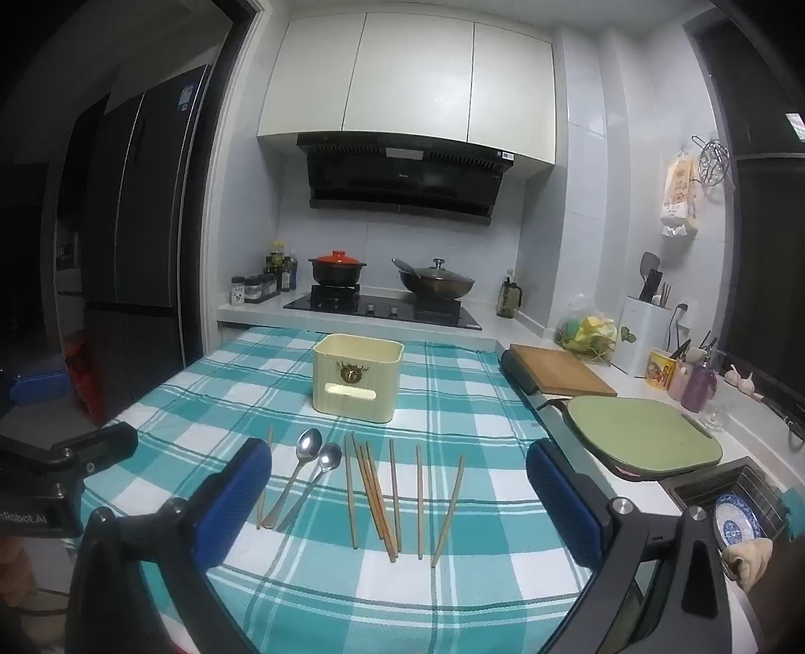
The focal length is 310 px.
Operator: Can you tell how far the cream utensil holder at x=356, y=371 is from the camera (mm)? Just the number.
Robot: 538
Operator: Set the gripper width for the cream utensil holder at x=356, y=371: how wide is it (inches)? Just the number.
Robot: 6.3
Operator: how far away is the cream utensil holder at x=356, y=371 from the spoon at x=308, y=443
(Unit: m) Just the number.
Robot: 0.154
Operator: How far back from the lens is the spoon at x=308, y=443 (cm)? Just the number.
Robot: 45.0
